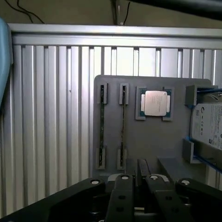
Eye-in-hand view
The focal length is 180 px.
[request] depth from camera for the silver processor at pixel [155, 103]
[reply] 12.0 inches
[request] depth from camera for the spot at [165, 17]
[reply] 41.4 inches
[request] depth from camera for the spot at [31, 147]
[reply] 13.3 inches
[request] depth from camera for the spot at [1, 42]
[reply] 11.6 inches
